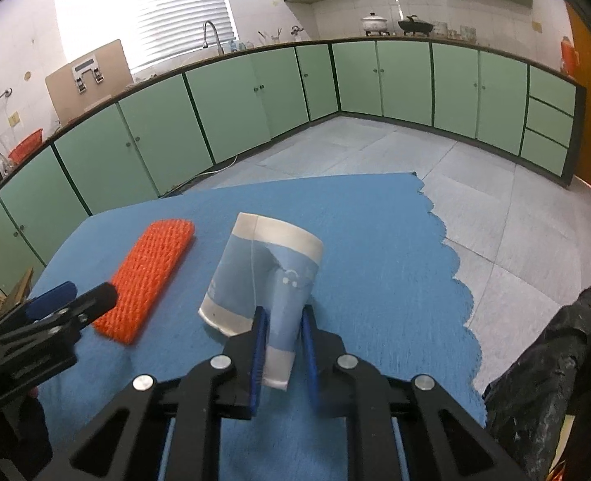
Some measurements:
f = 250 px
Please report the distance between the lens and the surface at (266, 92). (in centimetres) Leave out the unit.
157.4
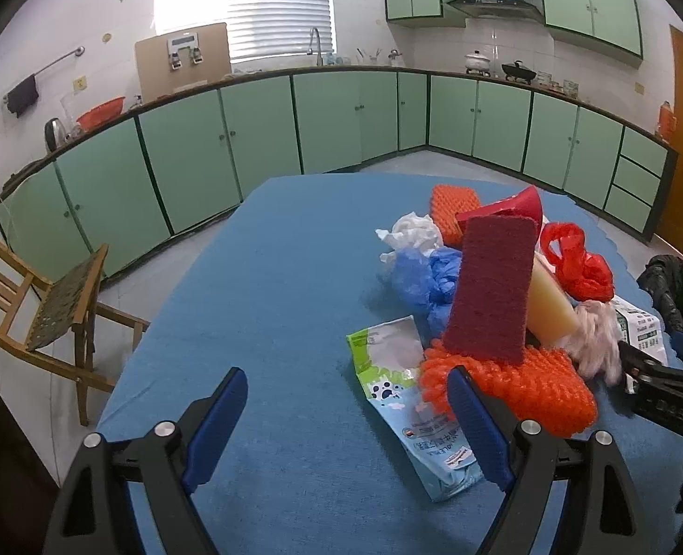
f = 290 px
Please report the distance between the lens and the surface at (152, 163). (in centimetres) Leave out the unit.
105.9
